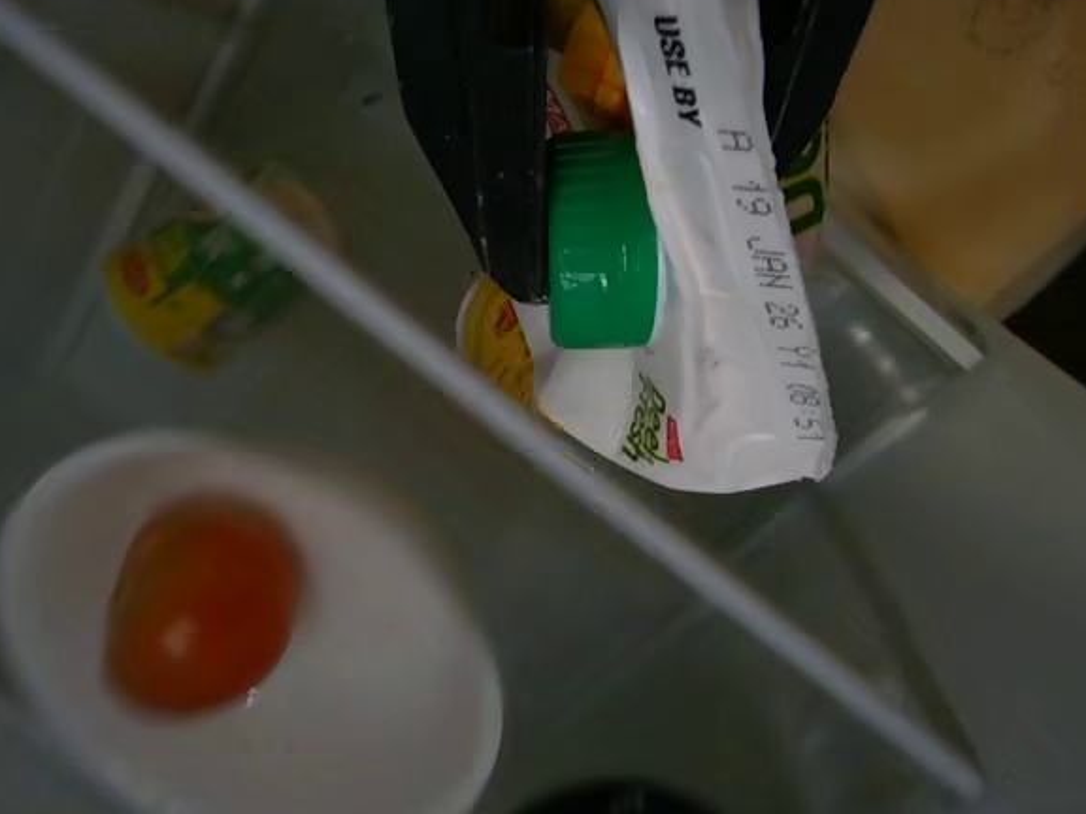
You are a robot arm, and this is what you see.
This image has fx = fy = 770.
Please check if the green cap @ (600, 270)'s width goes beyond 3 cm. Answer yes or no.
No
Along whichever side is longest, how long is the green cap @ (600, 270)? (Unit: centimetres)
I'd say 2.4 cm.
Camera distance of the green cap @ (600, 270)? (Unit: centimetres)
It's about 8.4 cm away.
